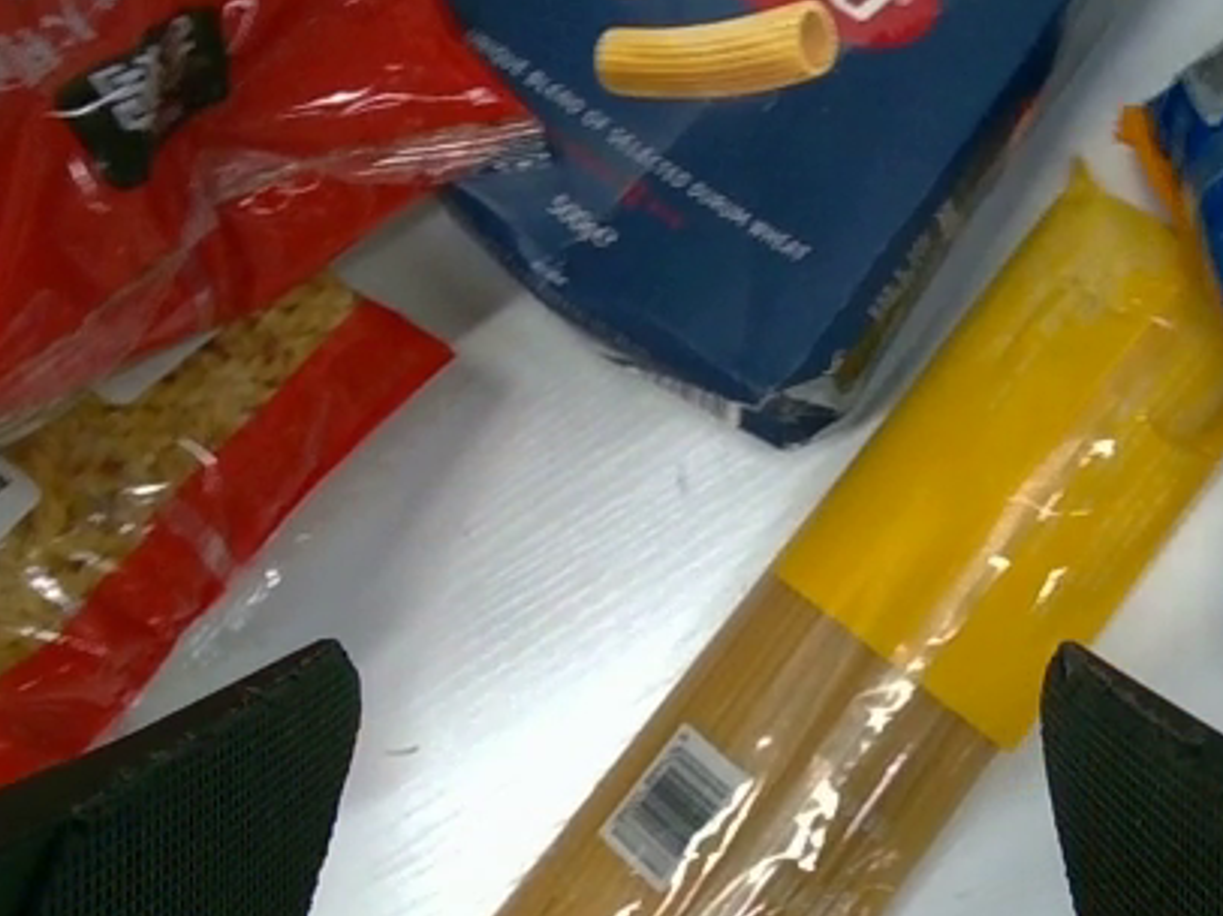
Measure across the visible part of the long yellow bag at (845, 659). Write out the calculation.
Actual size ≈ 7.6 cm
Opposite edges: (757, 589), (981, 768)
Size in pixels = √((981 - 757)² + (768 - 589)²) = 287 px
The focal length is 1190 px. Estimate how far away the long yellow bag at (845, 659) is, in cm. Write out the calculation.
Depth = focal length · actual size / size in pixels = 1190 · 7.6 / 287 = 31.5 cm
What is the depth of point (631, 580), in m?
0.351
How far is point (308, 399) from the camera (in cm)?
29.6
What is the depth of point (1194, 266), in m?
0.311
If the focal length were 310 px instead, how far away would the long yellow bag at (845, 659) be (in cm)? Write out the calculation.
Depth = focal length · actual size / size in pixels = 310 · 7.6 / 287 = 8.2 cm
